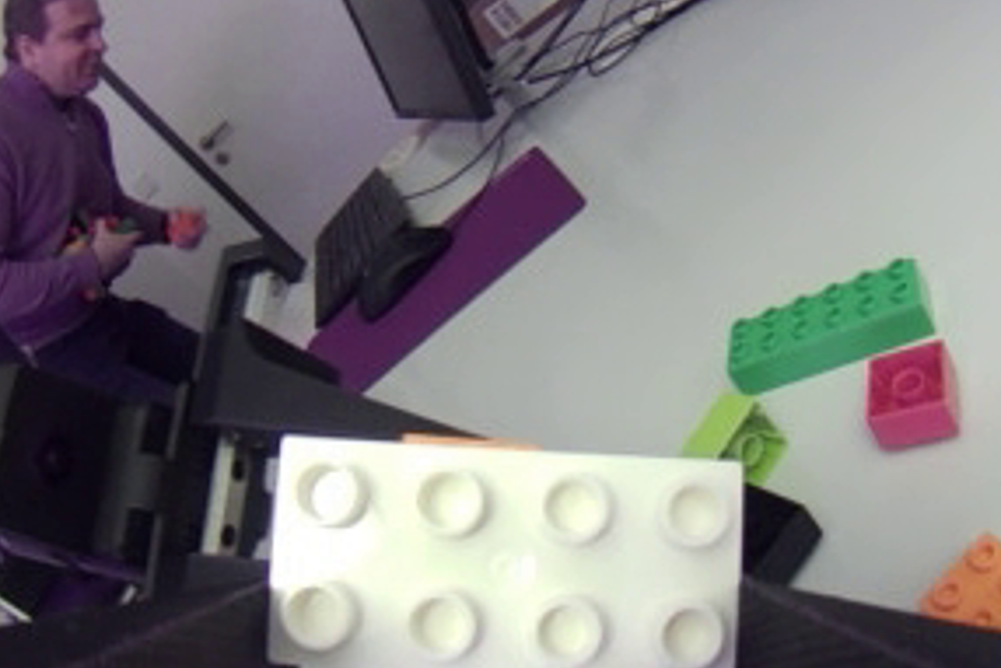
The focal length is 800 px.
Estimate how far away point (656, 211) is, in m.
0.550
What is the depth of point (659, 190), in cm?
56.8
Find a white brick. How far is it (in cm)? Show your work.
Position in the image: (509, 561)
Endpoints: (272, 549), (740, 581)
Apparent size = sqrt((740 - 272)^2 + (581 - 549)^2) = 469 px
Physical size: about 7.0 cm
Depth = focal length * physical size / apparent size = 800 * 7.0 / 469 = 11.9 cm
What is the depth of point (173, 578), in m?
0.206
